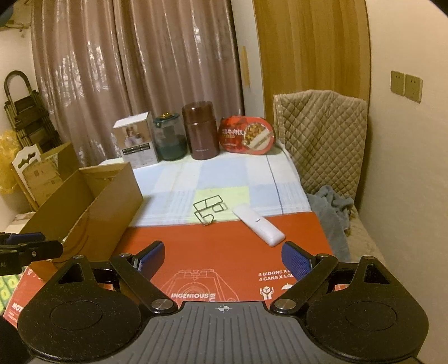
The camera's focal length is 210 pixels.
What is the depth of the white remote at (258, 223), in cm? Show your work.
True span ≈ 3.8 cm
Opposite edges: (252, 230), (264, 217)
Span in the image = √((264 - 252)² + (230 - 217)²) = 18 px
Depth = focal length · true span / span in the image = 210 · 3.8 / 18 = 44.3 cm
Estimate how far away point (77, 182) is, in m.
0.536
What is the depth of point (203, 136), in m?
0.696
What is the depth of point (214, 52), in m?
1.301
